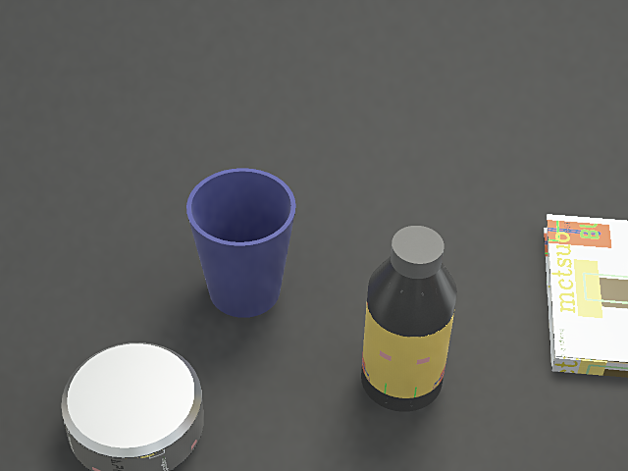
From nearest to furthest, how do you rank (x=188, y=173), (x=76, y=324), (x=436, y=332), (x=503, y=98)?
(x=436, y=332) < (x=76, y=324) < (x=188, y=173) < (x=503, y=98)

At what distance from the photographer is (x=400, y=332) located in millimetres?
683

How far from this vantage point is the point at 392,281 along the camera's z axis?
0.674m

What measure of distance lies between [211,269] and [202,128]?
200 millimetres

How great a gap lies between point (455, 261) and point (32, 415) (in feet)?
1.020

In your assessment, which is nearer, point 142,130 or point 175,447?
point 175,447

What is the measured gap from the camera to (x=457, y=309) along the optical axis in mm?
800

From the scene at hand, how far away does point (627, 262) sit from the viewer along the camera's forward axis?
81.2cm

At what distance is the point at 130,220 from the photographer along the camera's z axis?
33.58 inches

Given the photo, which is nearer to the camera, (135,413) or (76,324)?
(135,413)

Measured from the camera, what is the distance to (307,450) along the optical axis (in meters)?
0.720

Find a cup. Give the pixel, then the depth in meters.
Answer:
(242, 219), 0.795 meters

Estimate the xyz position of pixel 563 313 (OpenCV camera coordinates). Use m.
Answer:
(0.168, 0.052, 0.779)

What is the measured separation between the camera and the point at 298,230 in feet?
2.785

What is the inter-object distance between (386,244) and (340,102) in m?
0.161

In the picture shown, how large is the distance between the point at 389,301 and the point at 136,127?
0.333 metres

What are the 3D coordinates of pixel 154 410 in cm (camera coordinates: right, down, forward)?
(-9.6, 10.5, 69.6)

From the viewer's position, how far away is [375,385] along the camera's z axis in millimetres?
733
